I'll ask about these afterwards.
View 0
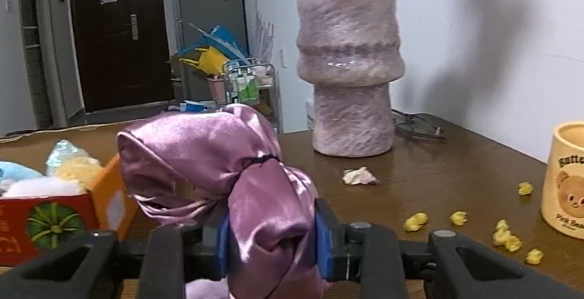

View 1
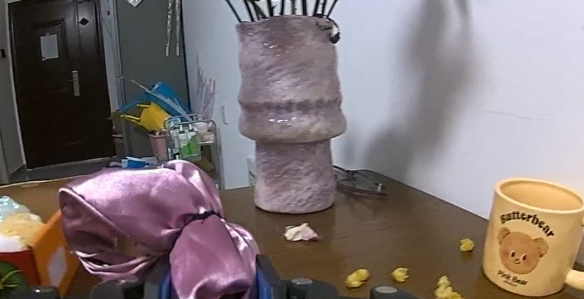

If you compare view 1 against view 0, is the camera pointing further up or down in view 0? down
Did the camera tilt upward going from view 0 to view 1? yes
